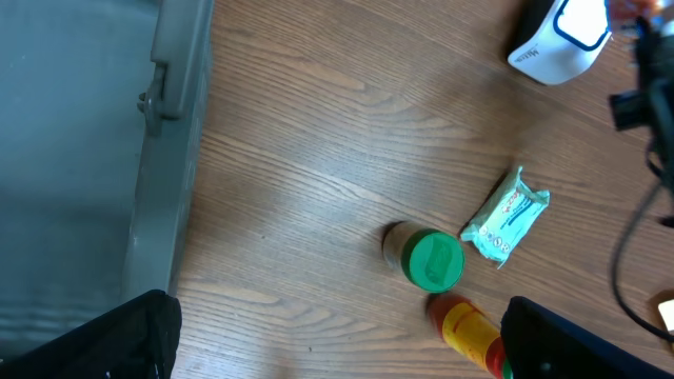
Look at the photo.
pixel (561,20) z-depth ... 16 in
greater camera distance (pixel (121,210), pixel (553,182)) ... Pixel (553,182)
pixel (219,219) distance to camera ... 16 in
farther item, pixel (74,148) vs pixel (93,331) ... Pixel (74,148)
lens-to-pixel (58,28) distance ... 14 in
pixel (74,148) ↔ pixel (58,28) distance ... 5 in
